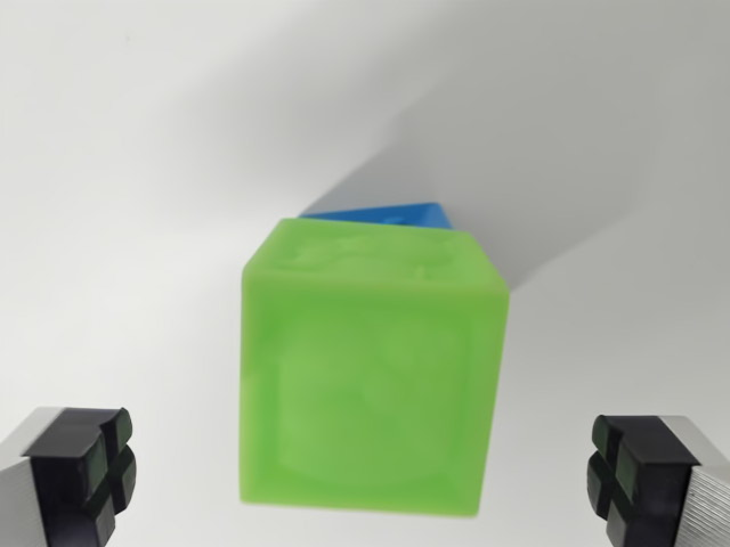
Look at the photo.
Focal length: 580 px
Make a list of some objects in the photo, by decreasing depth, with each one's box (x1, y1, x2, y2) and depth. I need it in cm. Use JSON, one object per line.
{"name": "blue block", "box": [301, 203, 453, 229], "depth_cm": 19.9}
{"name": "green cube", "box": [240, 219, 509, 515], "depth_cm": 12.0}

